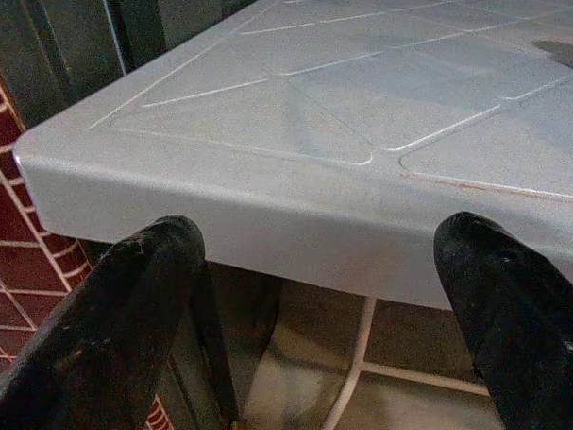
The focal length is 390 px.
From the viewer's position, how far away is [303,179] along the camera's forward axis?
15.9 cm

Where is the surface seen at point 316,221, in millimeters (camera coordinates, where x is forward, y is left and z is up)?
(145, -11, -3)

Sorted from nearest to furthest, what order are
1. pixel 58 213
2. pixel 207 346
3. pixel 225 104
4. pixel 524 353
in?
pixel 524 353
pixel 58 213
pixel 225 104
pixel 207 346

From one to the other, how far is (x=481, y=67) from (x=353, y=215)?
0.687ft

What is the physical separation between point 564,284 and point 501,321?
12mm

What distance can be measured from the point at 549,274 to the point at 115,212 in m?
0.160

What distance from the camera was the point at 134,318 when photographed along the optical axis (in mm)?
66

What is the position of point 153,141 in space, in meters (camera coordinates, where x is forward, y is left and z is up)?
(0.181, 0.062, 0.035)

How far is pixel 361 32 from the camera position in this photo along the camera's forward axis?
0.345m

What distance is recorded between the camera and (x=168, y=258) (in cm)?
8.2

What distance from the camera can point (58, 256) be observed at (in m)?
0.251

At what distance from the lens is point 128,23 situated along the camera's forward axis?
0.282 metres

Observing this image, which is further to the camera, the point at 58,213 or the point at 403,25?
the point at 403,25

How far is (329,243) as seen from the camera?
0.490 feet

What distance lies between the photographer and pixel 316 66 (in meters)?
0.269

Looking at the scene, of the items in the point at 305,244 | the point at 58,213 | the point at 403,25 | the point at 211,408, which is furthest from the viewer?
the point at 211,408

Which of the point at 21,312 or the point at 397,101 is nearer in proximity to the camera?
the point at 397,101

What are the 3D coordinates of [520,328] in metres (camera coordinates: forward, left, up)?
(0.065, -0.040, -0.020)

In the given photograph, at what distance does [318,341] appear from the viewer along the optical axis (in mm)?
850

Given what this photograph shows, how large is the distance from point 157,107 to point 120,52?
3.97 inches

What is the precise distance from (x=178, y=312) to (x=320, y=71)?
0.216 meters

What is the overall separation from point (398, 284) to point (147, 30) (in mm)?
260
